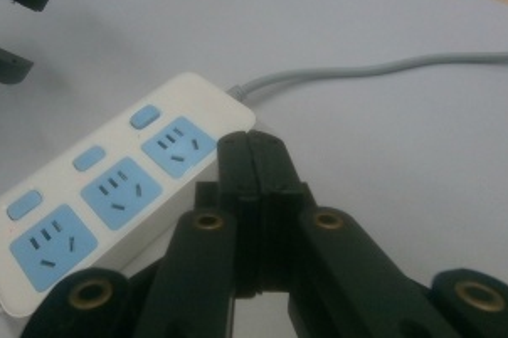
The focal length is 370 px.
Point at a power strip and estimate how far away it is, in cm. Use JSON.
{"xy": [83, 216], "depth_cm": 19.1}
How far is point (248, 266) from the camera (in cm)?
8.1
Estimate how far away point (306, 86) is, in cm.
28.0
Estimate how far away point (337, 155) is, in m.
0.241
